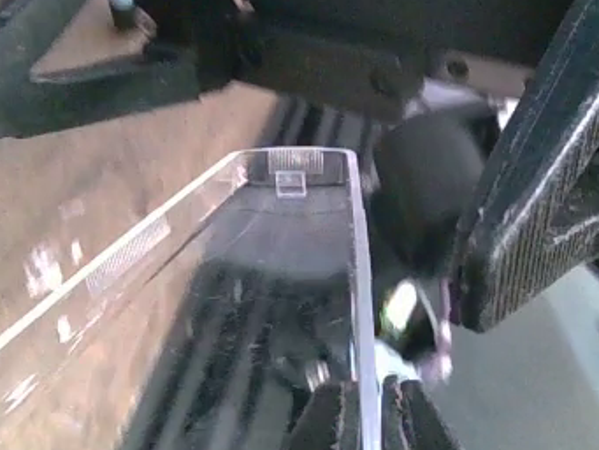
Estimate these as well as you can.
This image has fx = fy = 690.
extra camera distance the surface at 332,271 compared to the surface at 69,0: 31 cm
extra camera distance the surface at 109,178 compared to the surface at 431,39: 23 cm
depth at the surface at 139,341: 35 cm
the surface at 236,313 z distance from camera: 39 cm
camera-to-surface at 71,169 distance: 37 cm
